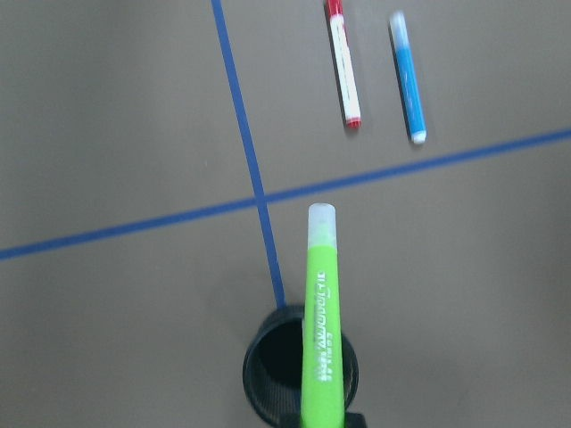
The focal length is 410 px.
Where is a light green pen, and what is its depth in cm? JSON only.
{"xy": [322, 374], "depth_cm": 16.2}
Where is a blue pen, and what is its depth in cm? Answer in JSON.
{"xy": [409, 86], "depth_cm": 43.0}
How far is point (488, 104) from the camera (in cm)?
43.9
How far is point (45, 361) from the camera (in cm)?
41.3
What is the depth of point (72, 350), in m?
0.414
